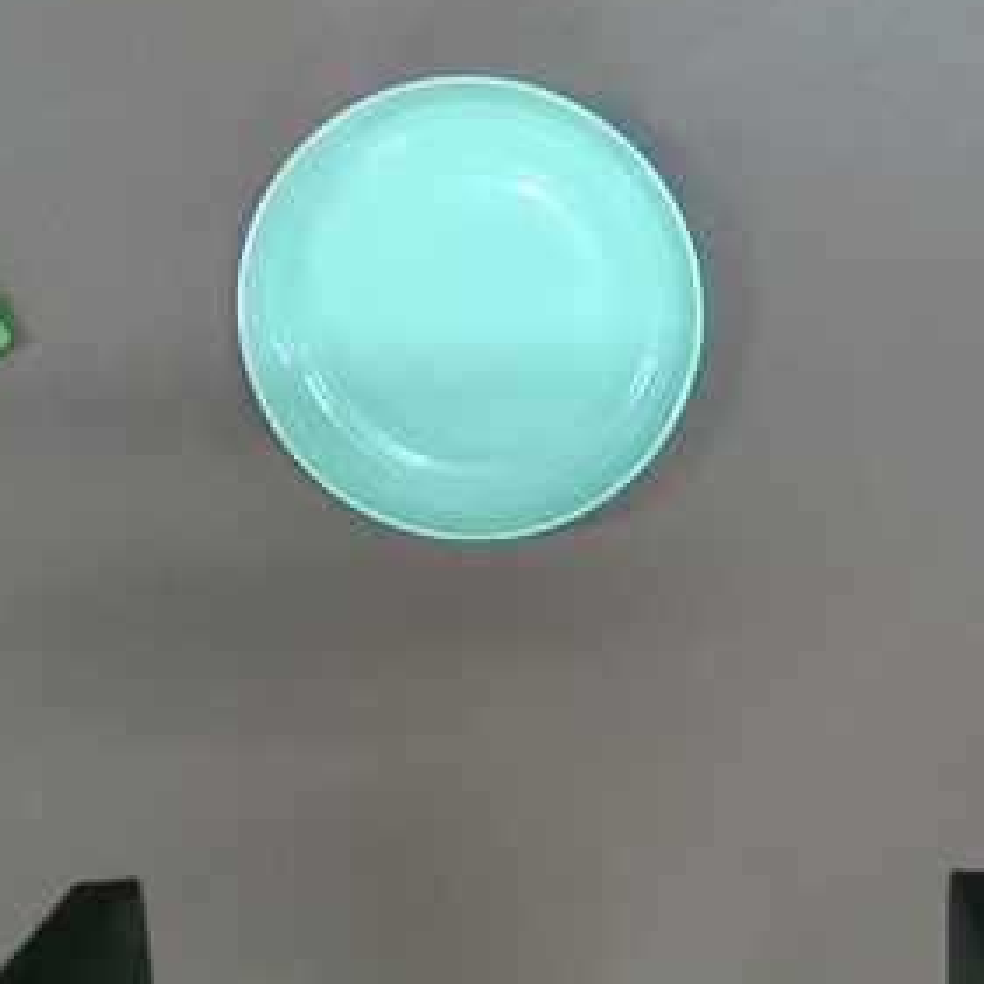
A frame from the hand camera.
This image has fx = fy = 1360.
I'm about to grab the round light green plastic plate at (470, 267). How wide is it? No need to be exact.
20 cm

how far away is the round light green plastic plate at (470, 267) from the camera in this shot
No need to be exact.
59 cm

